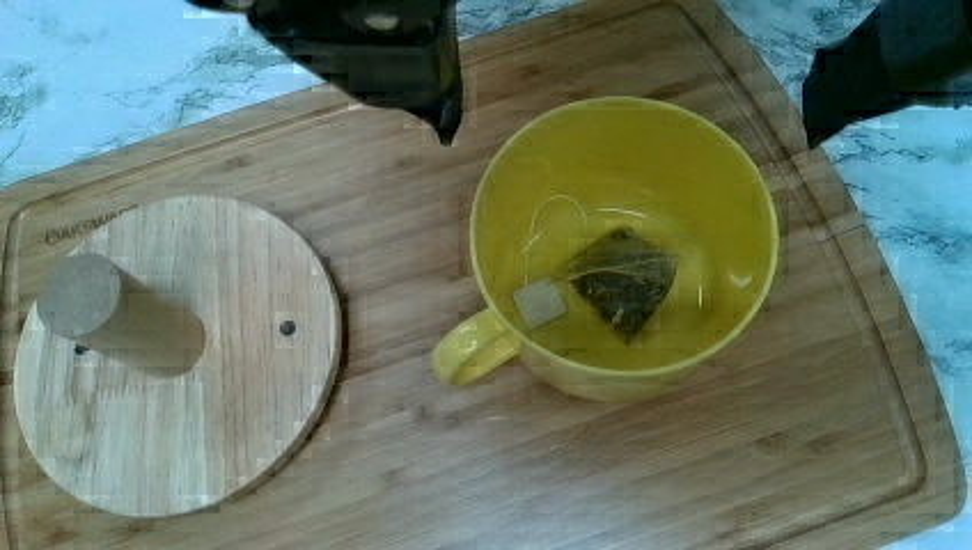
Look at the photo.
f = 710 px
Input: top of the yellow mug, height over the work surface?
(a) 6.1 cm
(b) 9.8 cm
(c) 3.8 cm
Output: b
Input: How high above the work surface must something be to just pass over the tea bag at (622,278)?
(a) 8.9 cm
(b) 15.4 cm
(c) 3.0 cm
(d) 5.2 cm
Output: c
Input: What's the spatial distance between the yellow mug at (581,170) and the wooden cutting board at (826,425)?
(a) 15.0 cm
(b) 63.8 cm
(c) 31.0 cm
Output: a
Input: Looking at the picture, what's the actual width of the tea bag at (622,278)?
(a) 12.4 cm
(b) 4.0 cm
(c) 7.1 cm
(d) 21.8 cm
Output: b
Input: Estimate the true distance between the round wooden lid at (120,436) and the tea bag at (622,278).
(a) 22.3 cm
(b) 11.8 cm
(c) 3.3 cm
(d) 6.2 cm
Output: a
